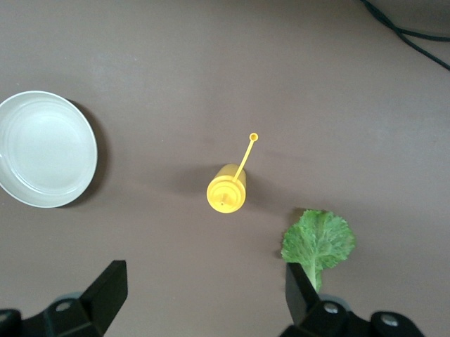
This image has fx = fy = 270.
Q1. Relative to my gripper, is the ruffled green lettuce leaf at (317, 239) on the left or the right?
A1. right

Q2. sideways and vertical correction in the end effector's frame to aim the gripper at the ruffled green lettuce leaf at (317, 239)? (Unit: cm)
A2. right: 16.6, then down: 9.1

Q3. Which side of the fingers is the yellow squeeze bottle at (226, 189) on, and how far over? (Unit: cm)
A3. right: 1.1

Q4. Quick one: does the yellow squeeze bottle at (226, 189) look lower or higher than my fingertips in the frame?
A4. higher

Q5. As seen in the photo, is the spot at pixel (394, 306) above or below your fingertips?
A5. below

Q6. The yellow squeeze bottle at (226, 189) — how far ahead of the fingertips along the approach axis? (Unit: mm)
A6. 157

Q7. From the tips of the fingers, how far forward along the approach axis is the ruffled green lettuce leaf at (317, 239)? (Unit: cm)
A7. 28.1

